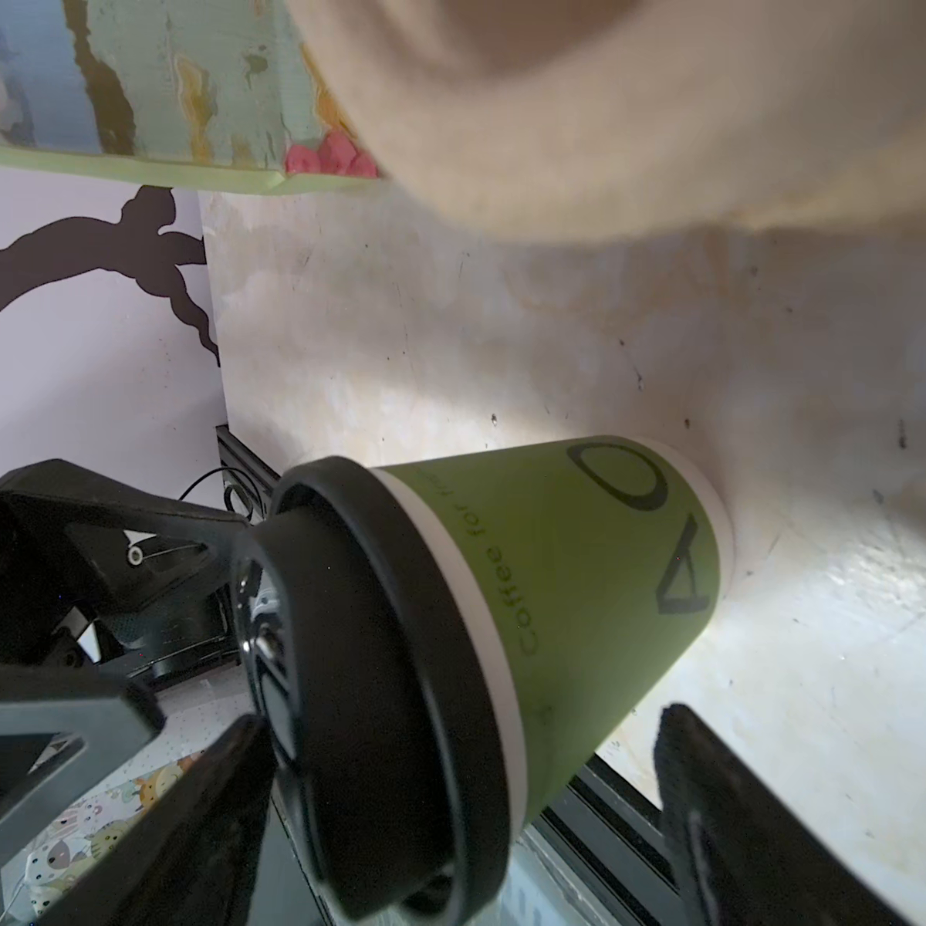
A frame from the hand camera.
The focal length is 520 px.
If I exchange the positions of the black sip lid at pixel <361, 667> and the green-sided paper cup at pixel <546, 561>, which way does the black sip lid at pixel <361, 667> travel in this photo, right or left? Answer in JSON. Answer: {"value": "right"}
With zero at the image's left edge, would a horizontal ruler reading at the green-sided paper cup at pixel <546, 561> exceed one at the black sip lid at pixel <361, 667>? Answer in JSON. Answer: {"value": "yes"}
